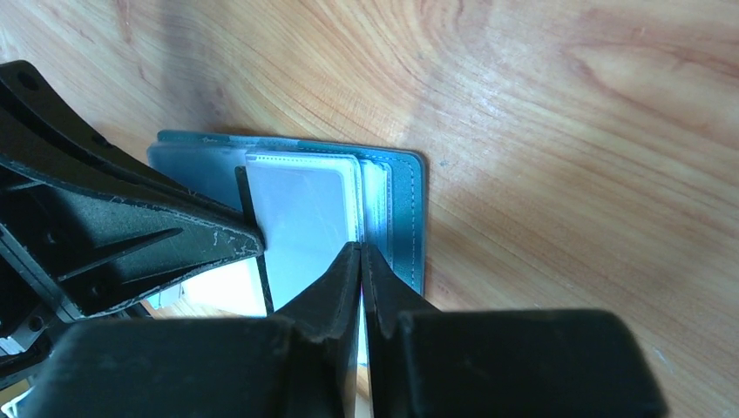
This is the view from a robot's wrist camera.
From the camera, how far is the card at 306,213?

The distance between the lens and the card at 306,213 is 158 millimetres.

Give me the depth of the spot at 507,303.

The range from the camera to the spot at 507,303 is 129 millimetres.

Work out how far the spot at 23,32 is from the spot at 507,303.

The straight-line distance between the spot at 23,32 and the spot at 507,303 is 435 millimetres.

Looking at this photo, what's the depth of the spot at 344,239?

Measured from the camera, the spot at 344,239 is 152 millimetres away.

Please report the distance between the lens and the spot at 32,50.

From where the picture was taken, the spot at 32,50 is about 321 millimetres away.

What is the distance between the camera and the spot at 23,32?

The spot at 23,32 is at a depth of 320 millimetres.

